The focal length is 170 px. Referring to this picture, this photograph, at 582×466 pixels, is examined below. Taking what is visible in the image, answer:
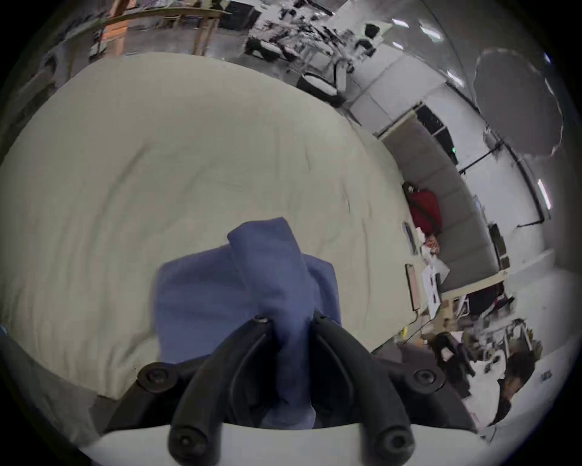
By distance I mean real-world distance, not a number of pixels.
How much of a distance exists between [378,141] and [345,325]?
1.078 metres

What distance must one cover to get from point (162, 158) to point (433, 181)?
1.136m

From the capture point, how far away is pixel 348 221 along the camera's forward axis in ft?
1.263

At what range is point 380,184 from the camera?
0.589 metres

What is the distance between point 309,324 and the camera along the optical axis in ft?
0.289

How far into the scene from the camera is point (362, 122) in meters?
2.401

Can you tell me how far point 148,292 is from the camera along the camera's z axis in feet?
0.500

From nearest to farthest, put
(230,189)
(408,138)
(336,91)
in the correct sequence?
1. (230,189)
2. (408,138)
3. (336,91)

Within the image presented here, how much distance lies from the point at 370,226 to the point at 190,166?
1.416ft

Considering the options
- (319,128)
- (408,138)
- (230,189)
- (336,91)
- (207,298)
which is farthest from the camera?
(336,91)

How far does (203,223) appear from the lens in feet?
0.721

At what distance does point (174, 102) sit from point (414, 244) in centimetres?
90.2

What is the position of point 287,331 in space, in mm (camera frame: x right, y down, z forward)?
(-2, 52, 83)

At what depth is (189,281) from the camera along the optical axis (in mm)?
179

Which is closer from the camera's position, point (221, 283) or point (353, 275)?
point (221, 283)

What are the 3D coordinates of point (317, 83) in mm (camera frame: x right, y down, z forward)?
(335, -1890, 1615)

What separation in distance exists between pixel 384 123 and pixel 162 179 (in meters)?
2.965

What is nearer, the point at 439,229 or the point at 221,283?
the point at 221,283

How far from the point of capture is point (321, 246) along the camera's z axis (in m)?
0.311

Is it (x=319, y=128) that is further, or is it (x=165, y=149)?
(x=319, y=128)

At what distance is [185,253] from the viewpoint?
193 millimetres

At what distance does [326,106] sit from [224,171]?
75.9 cm

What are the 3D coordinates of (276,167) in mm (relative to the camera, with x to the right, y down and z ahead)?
(-30, -135, 335)
